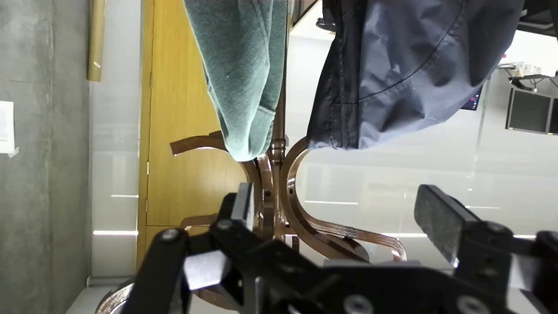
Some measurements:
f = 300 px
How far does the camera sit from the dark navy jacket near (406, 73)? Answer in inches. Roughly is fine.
12 inches.
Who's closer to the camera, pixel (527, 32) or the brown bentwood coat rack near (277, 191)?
The brown bentwood coat rack near (277, 191), it seems.
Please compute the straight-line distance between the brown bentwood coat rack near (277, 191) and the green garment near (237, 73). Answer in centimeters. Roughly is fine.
26 centimeters or so.
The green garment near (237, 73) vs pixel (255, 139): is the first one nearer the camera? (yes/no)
yes
